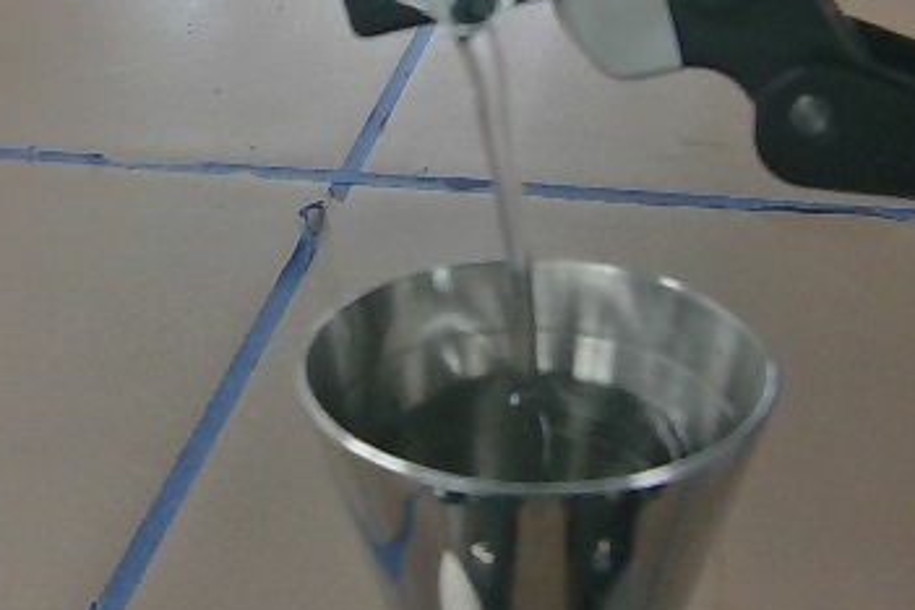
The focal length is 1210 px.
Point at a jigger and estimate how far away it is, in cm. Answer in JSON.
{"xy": [475, 522], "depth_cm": 16.2}
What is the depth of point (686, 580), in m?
0.18
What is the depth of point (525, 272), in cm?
20.6
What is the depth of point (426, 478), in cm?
16.0
